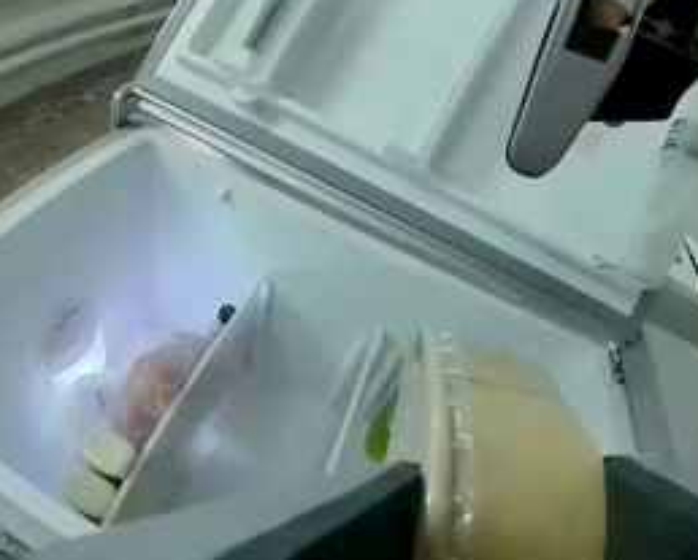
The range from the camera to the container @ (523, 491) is 3 inches.
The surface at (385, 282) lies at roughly 24 inches from the camera.
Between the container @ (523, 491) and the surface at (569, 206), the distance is 20 inches.
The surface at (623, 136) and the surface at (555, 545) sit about 23 inches from each other.
